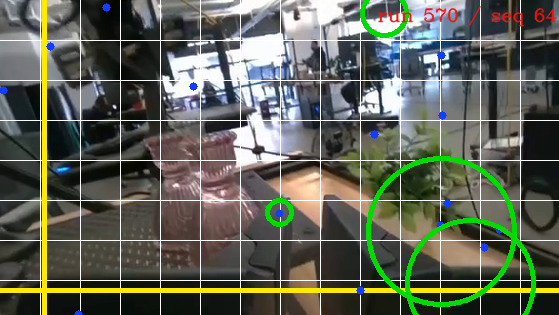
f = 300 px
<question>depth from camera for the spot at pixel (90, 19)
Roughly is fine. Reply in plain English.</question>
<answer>About 41 centimeters.</answer>
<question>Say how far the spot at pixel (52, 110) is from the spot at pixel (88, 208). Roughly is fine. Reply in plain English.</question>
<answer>I get 514 centimeters.</answer>
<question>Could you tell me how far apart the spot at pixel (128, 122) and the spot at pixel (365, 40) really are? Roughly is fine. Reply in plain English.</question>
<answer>~345 centimeters</answer>
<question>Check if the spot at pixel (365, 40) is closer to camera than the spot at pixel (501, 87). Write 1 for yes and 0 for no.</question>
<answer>0</answer>
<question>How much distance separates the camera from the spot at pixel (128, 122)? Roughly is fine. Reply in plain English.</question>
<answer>Approximately 342 centimeters.</answer>
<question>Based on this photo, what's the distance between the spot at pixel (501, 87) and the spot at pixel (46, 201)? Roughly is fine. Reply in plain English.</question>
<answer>Somewhere around 359 centimeters.</answer>
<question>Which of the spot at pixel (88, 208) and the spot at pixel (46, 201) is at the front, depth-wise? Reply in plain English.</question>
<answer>The spot at pixel (88, 208), I think.</answer>
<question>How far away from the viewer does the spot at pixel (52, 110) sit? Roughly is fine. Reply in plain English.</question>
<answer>Estimated at 463 centimeters.</answer>
